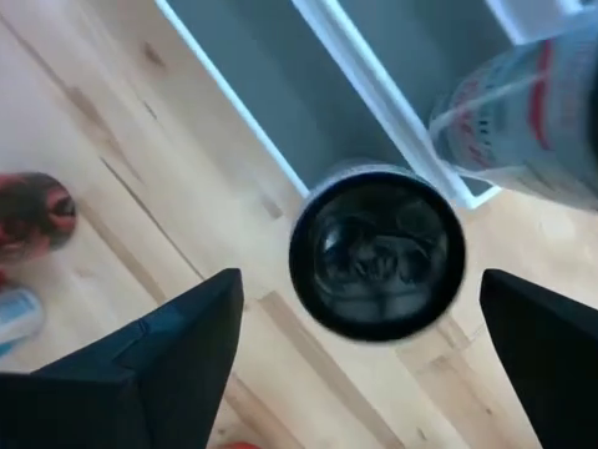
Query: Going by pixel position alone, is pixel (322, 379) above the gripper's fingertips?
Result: no
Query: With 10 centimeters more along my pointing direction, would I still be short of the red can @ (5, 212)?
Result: yes
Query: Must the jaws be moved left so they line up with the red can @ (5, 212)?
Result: yes
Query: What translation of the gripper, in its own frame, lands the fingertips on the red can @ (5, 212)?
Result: left 21.7 centimeters, then down 2.7 centimeters, then forward 14.2 centimeters
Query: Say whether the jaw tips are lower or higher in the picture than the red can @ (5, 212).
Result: lower
